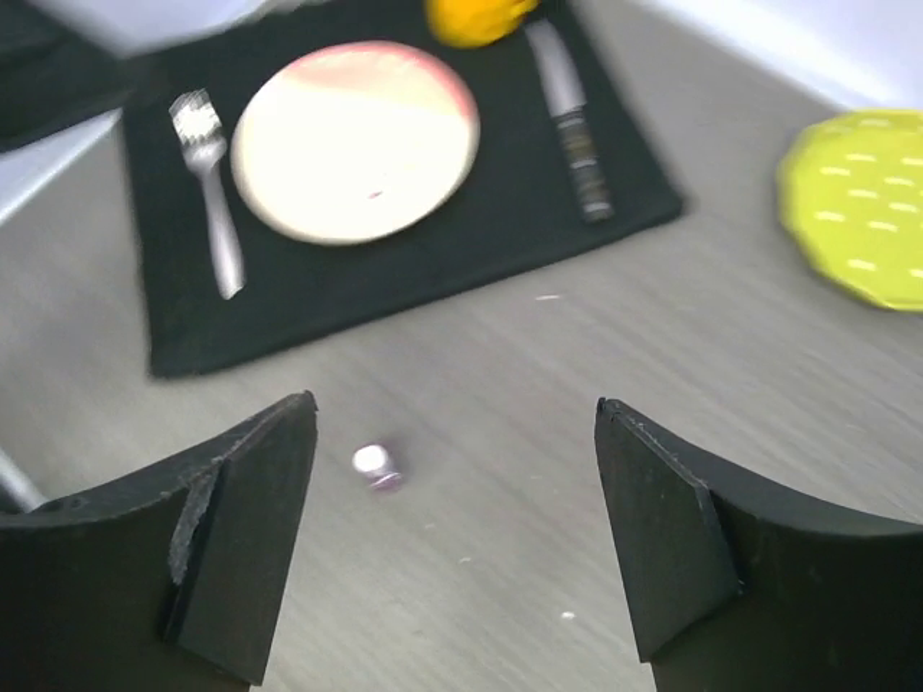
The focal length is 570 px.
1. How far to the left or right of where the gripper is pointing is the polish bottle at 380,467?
2.0 in left.
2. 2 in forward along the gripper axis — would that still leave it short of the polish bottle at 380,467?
Yes.
